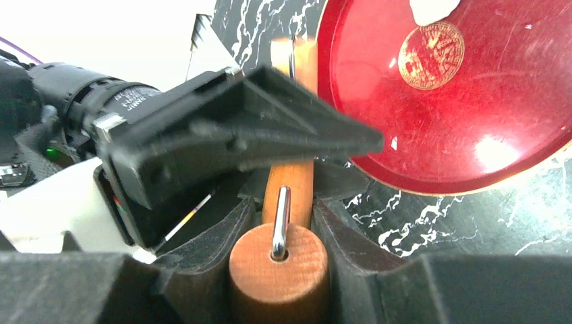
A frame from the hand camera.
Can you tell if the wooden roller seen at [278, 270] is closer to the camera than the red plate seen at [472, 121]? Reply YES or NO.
YES
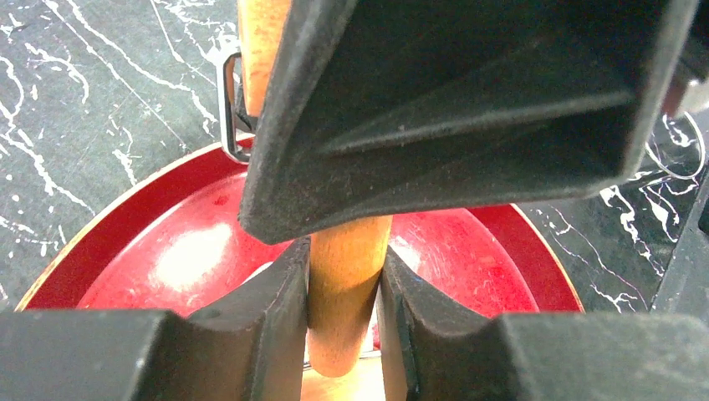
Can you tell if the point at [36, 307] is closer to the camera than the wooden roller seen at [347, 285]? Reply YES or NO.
NO
